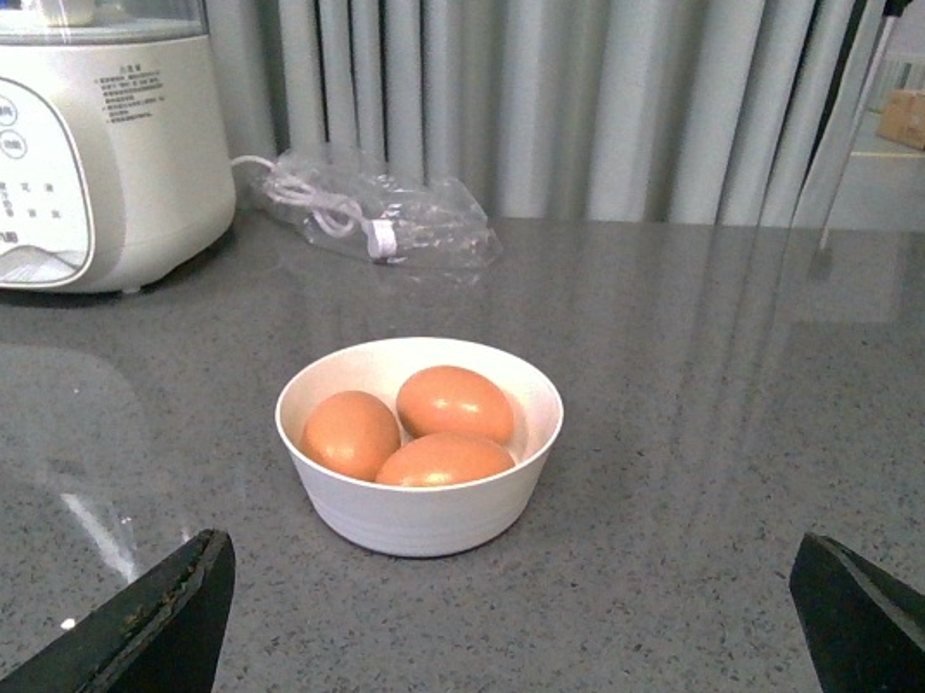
Current distance from fingertips to the white bowl at 400,521? Tell me briefly.
The separation between the fingertips and the white bowl at 400,521 measures 15.5 centimeters.
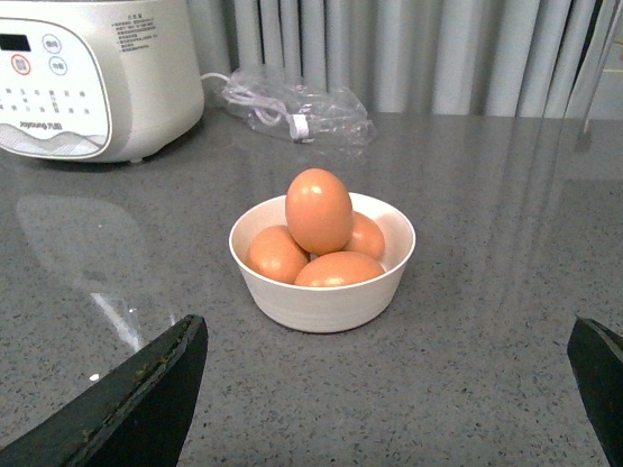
Current distance from fingertips to the white bowl at 335,309? Tell me briefly.
The separation between the fingertips and the white bowl at 335,309 measures 15.4 centimeters.
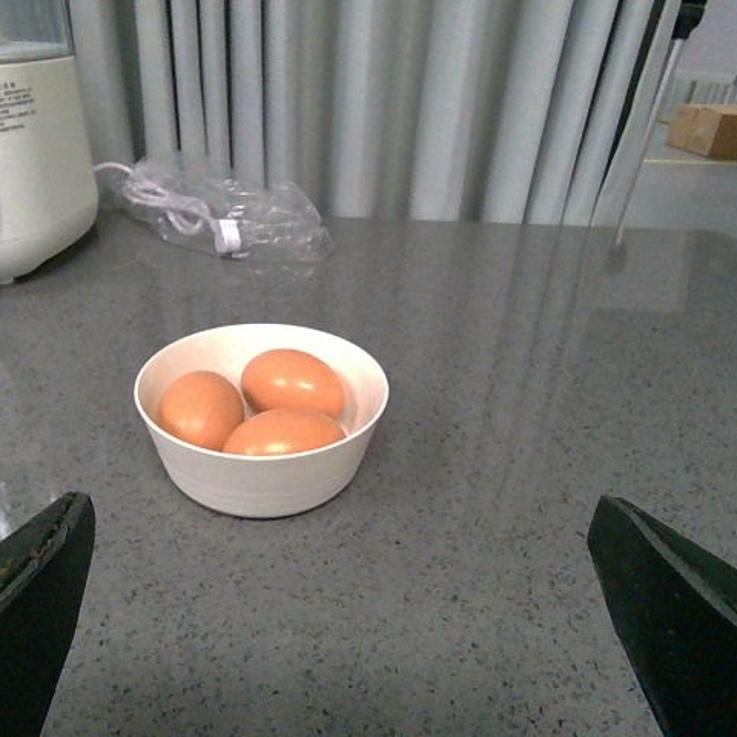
Current distance from fingertips to the white bowl at 235,484? Tell me briefly.
The separation between the fingertips and the white bowl at 235,484 measures 15.6 centimeters.
